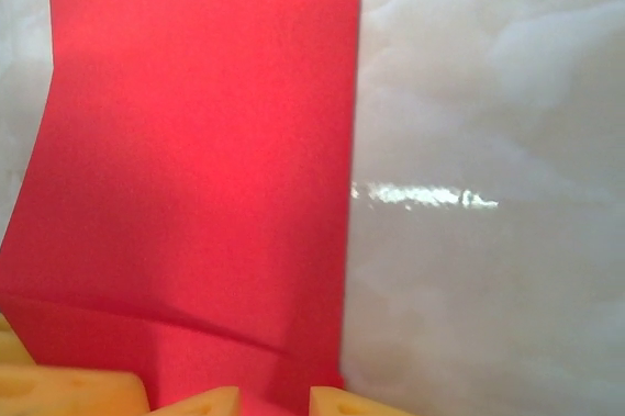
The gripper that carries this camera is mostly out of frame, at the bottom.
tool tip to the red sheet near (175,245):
5 centimeters
